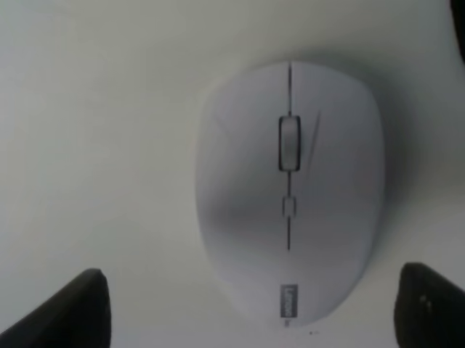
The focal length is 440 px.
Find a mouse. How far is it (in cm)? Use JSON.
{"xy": [289, 159], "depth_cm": 13.5}
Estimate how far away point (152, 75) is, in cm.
14.9
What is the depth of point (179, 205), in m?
0.172
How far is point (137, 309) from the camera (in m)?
0.196
